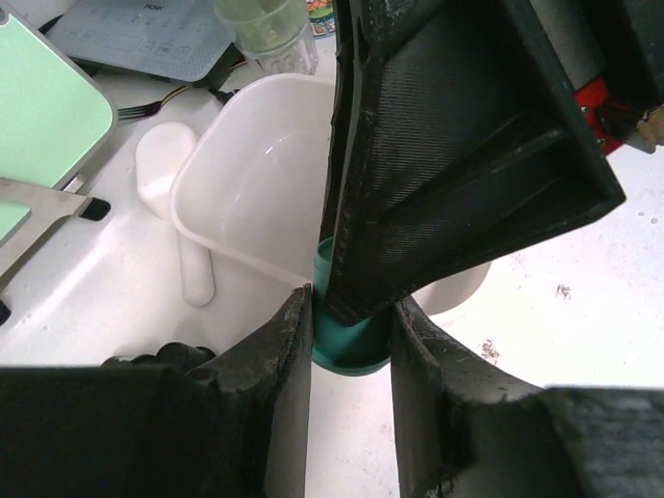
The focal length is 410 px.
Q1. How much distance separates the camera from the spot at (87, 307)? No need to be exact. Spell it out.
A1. thirty-six centimetres

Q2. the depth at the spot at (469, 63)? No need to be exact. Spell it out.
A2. eight centimetres

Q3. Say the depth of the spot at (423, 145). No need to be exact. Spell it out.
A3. nine centimetres

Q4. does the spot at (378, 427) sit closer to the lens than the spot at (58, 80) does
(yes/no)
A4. yes

